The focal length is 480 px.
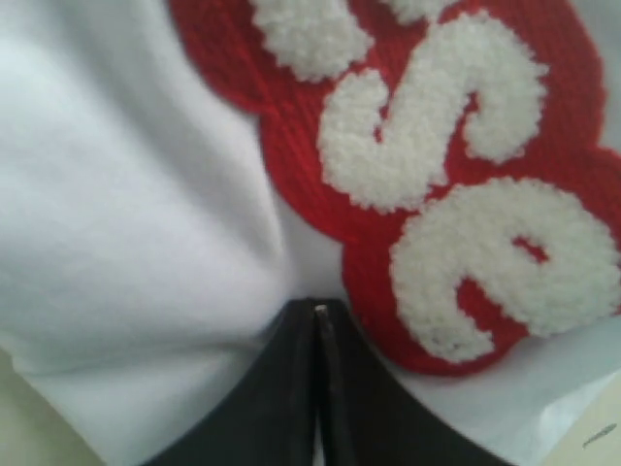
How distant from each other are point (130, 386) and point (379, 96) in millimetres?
81

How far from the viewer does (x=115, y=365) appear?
103 millimetres

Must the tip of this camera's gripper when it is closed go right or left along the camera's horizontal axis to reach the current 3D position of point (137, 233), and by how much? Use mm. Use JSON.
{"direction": "left", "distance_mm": 36}

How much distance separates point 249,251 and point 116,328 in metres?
0.031

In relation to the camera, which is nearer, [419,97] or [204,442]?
[204,442]

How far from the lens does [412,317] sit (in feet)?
0.357

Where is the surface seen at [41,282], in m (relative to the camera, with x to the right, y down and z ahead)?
(-0.050, 0.013, 0.091)

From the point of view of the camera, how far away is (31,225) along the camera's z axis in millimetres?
88

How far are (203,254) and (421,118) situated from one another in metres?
0.053

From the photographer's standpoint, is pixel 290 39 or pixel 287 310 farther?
pixel 287 310

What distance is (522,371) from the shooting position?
11.8 centimetres

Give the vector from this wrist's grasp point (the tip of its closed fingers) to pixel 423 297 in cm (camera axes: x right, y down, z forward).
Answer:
(2.4, -1.3, -1.3)

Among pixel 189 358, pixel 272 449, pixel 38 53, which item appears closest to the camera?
pixel 272 449

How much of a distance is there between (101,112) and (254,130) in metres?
0.029

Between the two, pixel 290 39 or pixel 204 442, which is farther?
pixel 290 39

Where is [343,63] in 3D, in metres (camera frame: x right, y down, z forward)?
(0.006, -0.028, 0.091)

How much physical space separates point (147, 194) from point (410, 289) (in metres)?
0.060

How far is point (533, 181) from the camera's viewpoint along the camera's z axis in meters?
0.102

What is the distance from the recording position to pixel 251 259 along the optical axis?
0.105 metres

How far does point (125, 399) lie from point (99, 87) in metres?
0.066

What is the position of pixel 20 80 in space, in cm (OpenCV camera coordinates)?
(-5.1, -2.3, 8.5)

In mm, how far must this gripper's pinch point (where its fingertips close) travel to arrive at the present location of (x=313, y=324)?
19

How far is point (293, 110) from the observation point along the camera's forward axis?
94 millimetres

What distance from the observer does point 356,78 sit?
93 millimetres

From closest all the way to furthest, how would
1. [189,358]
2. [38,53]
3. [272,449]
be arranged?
[272,449]
[38,53]
[189,358]

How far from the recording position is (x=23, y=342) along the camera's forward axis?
95 millimetres
